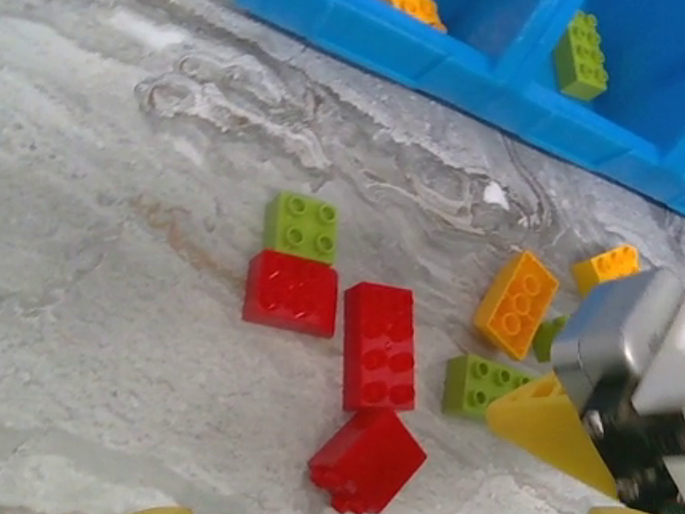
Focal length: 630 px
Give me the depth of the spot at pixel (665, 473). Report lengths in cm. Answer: 14.2
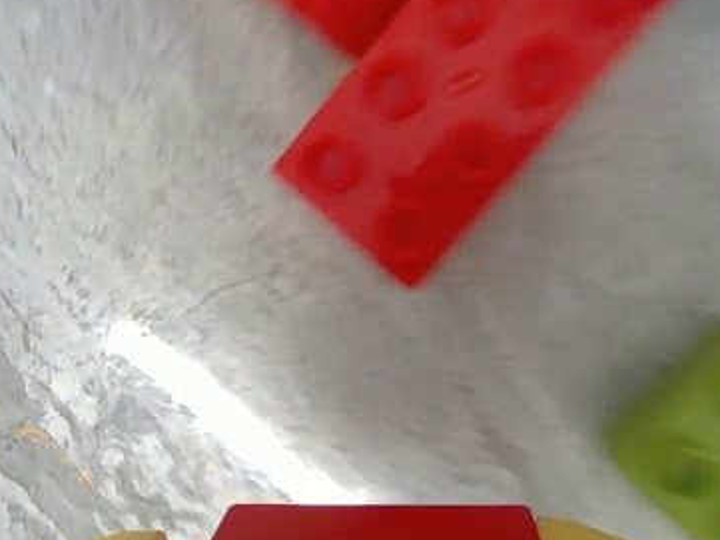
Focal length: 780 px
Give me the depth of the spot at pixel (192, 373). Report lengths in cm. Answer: 15.4
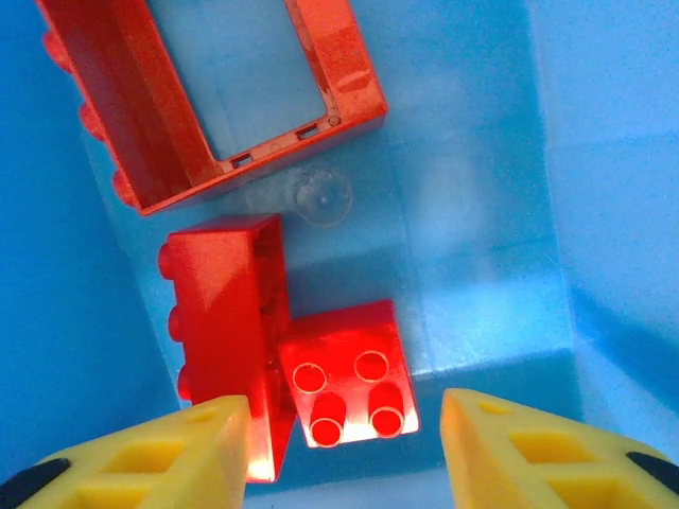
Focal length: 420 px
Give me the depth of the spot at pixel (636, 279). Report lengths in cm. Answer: 8.6
